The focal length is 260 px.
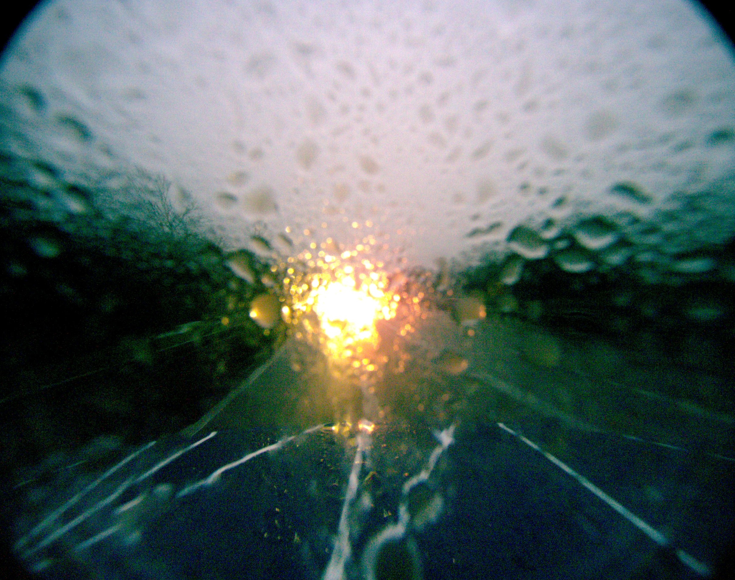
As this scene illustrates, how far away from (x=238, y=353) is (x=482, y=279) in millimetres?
45264

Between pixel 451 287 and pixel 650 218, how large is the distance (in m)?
41.8

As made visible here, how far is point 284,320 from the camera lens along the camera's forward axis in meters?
13.1

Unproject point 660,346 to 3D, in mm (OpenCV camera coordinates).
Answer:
(9262, 1706, 8195)

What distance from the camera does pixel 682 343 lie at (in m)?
8.27

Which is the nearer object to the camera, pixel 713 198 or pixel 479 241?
pixel 713 198

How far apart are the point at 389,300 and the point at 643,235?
3671 cm

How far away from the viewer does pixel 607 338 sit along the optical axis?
32.0 ft

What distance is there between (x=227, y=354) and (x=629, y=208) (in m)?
55.6

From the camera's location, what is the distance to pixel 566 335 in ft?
35.5

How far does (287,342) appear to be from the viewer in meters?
8.44

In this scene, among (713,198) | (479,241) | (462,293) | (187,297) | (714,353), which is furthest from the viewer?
(479,241)

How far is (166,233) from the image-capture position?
1228 inches

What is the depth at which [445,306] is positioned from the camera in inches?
966

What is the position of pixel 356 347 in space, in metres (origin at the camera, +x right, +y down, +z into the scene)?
(-0.35, 1.61, 7.62)

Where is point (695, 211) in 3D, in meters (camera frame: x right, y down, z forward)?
(39.72, -9.85, 31.40)

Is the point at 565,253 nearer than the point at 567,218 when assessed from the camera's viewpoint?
No

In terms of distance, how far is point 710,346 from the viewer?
7.96 m

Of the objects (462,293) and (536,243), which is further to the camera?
(462,293)

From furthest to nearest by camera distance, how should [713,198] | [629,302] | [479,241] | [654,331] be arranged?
[479,241]
[713,198]
[629,302]
[654,331]

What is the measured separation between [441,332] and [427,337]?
1.37m

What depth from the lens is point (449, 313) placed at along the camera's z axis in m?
21.7

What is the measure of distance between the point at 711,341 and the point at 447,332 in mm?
8312
